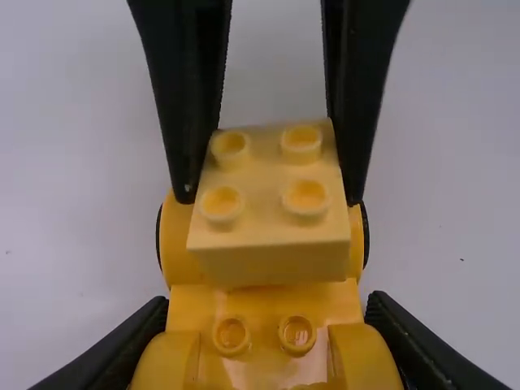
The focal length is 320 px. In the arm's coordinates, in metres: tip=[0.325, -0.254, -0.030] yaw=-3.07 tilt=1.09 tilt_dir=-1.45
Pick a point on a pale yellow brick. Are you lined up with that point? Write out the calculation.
Pale yellow brick: at (272, 199)
Where the gripper would land, going straight down: (268, 313)
Error right in the image ≈ 0.005 m
Error up in the image ≈ 0.011 m
Image right, in the arm's axes = (cos(yaw), sin(yaw)) = (cos(-3.07), sin(-3.07)) = (-0.997, -0.072)
Image up, in the arm's axes = (-sin(yaw), cos(yaw)) = (0.072, -0.997)
Move = error right × image right + error up × image up = 0.005 × (-0.997, -0.072) + 0.011 × (0.072, -0.997) = (-0.004, -0.011) m
Target = tip + move = (0.325, -0.254) + (-0.004, -0.011) = (0.321, -0.265) m
Length of the move = √((-0.004)² + (-0.011)²) = 0.012 m
Lined up (within 0.02 m)? 0.012 < 0.02, so yes
